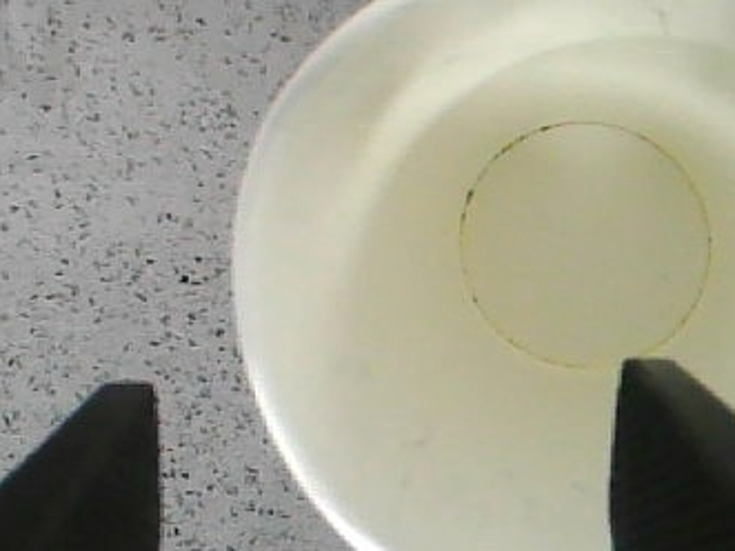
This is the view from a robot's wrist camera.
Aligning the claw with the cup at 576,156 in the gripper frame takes 0.048 m right and 0.022 m down.
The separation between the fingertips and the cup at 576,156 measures 0.153 m.
